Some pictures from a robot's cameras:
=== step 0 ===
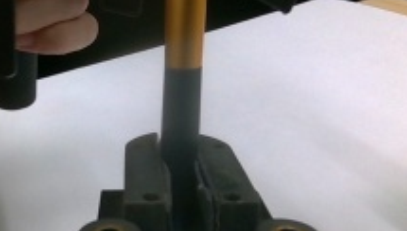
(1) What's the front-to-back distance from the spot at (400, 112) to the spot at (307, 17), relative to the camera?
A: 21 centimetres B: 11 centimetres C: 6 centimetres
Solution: A
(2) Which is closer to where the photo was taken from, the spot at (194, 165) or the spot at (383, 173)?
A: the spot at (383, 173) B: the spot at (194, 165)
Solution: B
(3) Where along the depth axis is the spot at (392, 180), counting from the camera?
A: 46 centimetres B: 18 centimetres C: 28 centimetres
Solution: C
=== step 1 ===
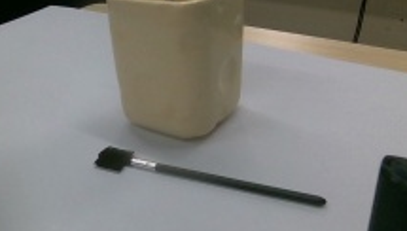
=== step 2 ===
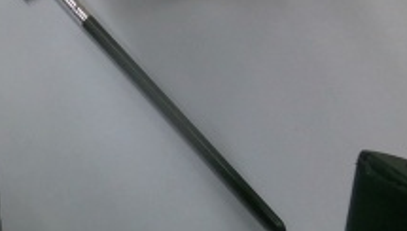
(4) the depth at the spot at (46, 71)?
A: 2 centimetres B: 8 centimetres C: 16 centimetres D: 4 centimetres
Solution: C
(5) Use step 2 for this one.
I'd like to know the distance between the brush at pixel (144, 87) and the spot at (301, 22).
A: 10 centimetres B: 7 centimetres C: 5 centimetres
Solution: B
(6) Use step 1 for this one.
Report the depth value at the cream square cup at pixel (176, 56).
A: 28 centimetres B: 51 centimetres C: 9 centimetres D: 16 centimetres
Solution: A
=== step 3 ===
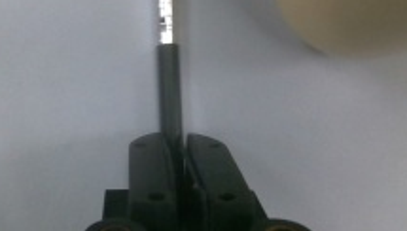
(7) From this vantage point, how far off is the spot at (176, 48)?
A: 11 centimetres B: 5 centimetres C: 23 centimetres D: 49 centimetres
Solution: A
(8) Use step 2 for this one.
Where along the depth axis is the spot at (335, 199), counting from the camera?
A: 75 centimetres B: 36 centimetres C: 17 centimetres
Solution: C
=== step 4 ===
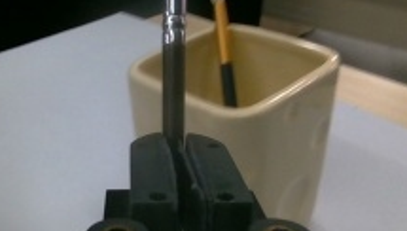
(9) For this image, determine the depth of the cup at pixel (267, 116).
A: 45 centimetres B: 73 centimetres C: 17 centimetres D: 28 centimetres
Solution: C
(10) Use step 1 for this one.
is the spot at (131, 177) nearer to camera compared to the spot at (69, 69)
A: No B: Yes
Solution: B
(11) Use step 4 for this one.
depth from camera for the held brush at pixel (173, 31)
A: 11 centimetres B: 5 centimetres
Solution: A
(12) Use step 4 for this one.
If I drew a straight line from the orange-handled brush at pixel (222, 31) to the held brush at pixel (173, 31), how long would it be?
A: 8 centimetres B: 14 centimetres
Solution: B
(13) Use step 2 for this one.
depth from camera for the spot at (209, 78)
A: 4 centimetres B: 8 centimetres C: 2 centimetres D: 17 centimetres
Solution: D
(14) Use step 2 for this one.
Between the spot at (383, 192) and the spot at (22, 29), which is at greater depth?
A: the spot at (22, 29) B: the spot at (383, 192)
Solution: A
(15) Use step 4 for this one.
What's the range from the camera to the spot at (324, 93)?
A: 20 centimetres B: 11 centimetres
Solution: A
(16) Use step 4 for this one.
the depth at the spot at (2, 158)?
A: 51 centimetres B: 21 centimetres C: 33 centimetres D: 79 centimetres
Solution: C
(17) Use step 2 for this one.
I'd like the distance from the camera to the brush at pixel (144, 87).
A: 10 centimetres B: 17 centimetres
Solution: B
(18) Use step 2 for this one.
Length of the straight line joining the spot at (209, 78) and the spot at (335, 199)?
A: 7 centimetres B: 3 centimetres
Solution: A
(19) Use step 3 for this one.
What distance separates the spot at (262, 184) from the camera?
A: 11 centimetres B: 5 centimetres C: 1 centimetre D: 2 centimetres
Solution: A
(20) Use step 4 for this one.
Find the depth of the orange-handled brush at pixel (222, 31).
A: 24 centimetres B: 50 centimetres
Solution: A
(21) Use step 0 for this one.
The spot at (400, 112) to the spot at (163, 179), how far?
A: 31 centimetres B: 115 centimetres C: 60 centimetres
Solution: A
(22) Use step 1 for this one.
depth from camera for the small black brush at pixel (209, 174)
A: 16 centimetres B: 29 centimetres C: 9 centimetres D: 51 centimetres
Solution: B
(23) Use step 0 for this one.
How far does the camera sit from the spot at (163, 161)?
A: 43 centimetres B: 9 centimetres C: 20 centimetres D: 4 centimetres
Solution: B
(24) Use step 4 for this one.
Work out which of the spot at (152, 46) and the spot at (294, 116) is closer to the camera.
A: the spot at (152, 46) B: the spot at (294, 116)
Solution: B
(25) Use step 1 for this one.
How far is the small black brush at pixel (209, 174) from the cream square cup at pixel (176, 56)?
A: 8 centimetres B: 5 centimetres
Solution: A
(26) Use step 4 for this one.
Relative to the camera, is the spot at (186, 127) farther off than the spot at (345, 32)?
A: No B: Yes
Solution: A
